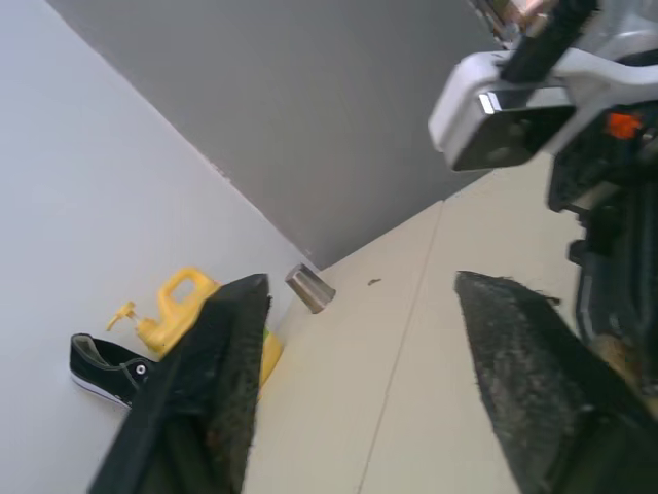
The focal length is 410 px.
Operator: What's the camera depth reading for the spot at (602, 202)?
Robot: Approximately 15.2 cm.
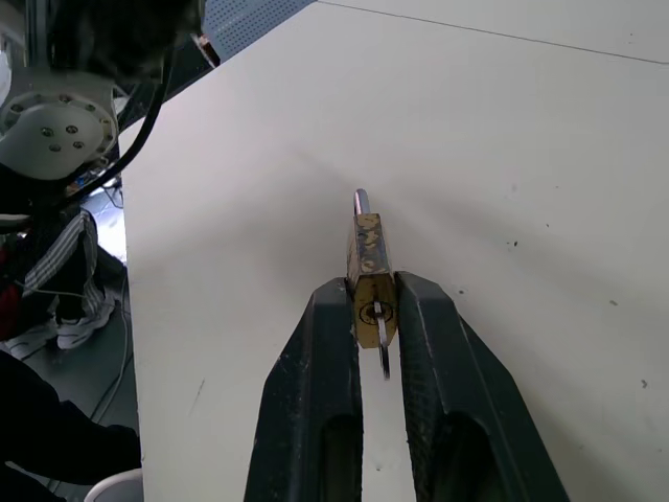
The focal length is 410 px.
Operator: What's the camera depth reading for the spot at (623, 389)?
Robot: Approximately 14.7 cm.
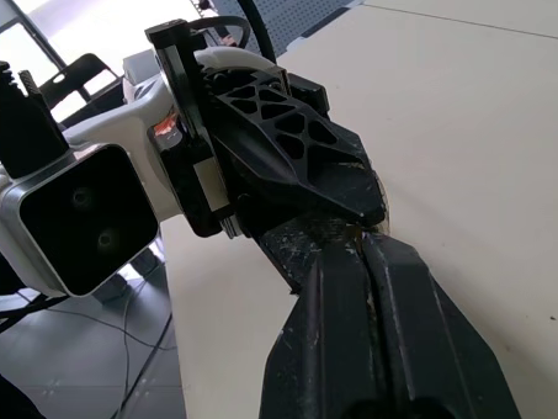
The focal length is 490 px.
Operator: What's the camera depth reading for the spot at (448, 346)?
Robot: Approximately 6.2 cm.
